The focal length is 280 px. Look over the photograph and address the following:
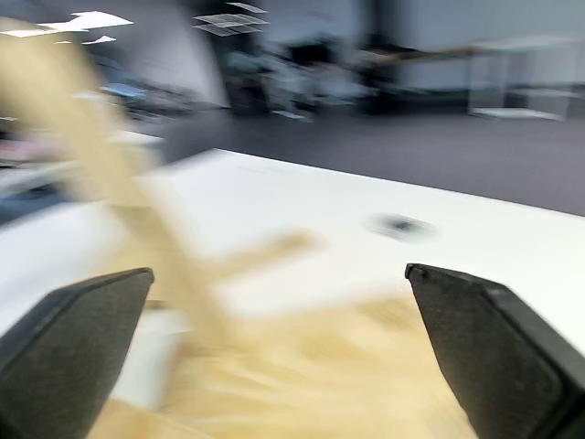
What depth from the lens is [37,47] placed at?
124mm

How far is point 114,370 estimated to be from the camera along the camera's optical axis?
0.242 feet

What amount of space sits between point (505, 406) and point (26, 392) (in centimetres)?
9.1

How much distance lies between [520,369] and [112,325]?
0.094 meters

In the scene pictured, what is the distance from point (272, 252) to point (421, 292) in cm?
26.7

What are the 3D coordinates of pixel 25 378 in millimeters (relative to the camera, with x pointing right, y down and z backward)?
(-47, 24, -48)

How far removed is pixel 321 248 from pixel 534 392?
291 millimetres

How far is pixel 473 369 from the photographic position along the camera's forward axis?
6.6 cm

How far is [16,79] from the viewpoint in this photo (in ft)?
0.398

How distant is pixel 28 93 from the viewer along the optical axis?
125 millimetres

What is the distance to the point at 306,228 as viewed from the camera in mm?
383

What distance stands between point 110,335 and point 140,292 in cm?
1.8

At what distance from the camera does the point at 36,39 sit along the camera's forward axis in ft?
0.405

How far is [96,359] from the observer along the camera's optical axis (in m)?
0.067

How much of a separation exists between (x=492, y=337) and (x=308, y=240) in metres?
0.300

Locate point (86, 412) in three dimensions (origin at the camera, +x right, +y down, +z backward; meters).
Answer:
(-0.045, 0.038, -0.061)

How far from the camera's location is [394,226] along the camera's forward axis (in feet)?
1.144

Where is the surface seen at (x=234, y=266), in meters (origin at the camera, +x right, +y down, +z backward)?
(-0.068, 0.032, -0.341)
